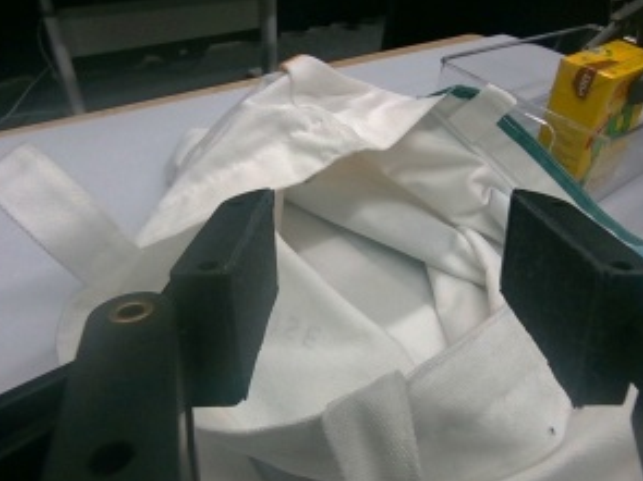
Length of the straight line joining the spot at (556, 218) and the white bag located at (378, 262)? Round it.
About 22 centimetres
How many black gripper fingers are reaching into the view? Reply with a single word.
Two
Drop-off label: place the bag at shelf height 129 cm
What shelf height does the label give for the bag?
129 cm
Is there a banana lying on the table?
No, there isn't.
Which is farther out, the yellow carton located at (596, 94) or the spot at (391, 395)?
The yellow carton located at (596, 94)
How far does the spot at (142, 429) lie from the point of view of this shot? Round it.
About 5 centimetres
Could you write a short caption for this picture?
A robot gripper hovers over an open white fabric bag on a table.
